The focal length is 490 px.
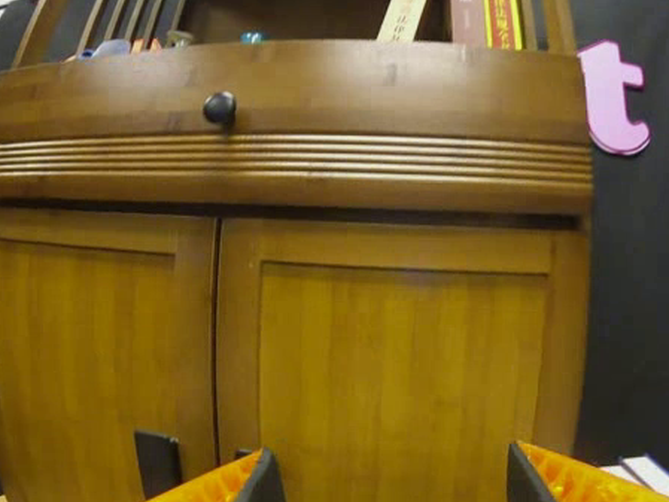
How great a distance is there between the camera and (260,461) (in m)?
0.14

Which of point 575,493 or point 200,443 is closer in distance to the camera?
point 575,493

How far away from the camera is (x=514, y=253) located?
0.30 meters

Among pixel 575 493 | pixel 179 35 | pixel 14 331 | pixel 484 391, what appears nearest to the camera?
pixel 575 493

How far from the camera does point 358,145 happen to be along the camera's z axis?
0.32m

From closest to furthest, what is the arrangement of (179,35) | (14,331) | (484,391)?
(484,391), (14,331), (179,35)

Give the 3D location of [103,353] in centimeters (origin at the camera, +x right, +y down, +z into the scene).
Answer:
(-19.8, 10.1, 36.7)

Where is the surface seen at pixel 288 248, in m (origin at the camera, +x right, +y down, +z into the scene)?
(-0.032, -0.002, 0.332)

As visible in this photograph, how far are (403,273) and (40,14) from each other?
0.56m

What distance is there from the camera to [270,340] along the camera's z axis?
1.096ft

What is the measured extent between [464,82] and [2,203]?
444mm

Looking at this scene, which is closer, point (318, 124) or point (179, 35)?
point (318, 124)

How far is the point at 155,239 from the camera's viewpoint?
0.35 m

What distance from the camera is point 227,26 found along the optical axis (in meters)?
0.71

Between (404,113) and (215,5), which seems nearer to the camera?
(404,113)

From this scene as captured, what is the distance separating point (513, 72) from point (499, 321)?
205 mm

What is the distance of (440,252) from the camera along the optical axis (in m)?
0.31

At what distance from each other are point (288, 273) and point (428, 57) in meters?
0.21

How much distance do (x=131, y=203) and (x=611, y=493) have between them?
375 mm

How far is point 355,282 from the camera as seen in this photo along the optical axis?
0.32m

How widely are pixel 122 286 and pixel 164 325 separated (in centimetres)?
5.1

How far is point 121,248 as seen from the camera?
1.178 feet

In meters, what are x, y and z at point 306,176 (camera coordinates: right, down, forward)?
(-0.020, -0.058, 0.325)
